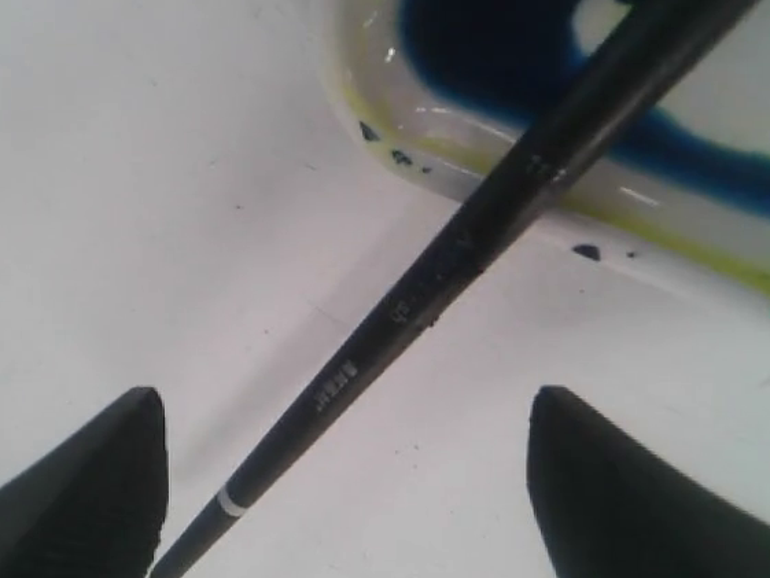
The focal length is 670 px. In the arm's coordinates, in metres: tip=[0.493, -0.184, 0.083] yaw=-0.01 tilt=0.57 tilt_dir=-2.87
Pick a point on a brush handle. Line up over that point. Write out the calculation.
Brush handle: pixel (671, 30)
Where the gripper would land: (418, 351)
Gap right in the image ≈ 0.031 m
Gap up in the image ≈ 0.065 m
Image right, in the arm's axes = (cos(yaw), sin(yaw)) = (cos(-0.01), sin(-0.01)) = (1.000, -0.010)
Image up, in the arm's axes = (-sin(yaw), cos(yaw)) = (0.010, 1.000)
Move = gap right * image right + gap up * image up = 0.031 * (1.000, -0.010) + 0.065 * (0.010, 1.000) = (0.032, 0.065) m
Goal = tip + move = (0.493, -0.184) + (0.032, 0.065) = (0.525, -0.119) m
Length of the move = sqrt(0.032^2 + 0.065^2) = 0.072 m
Lined up before the move (within 0.02 m)? 0.072 >= 0.02, so no
